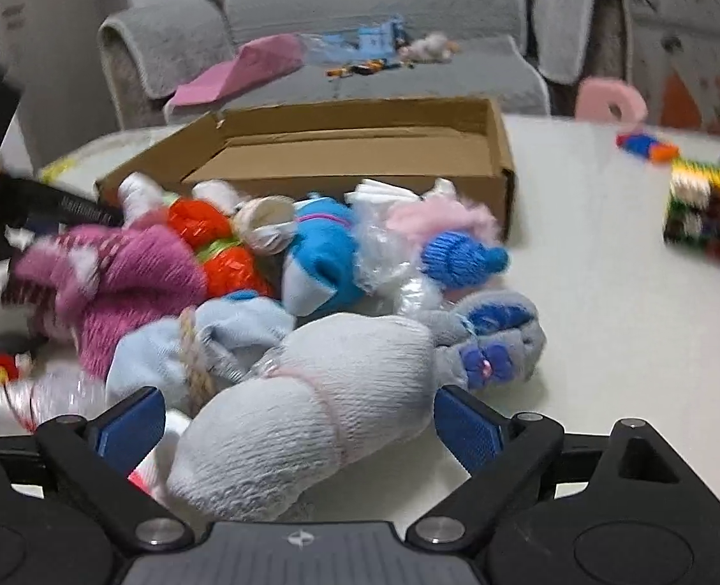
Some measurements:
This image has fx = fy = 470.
Query: Compare the point at (340, 76) with the point at (683, 441): which one is closer to the camera?
Result: the point at (683, 441)
Query: quick q: the point at (66, 114) farther from cam than the point at (456, 70)?
Result: yes
Query: The point at (33, 129): more than 8 feet from the lens or not?
Result: no
Query: Where along the depth axis is the point at (230, 42), counting from the camera?
Result: 5.6 feet
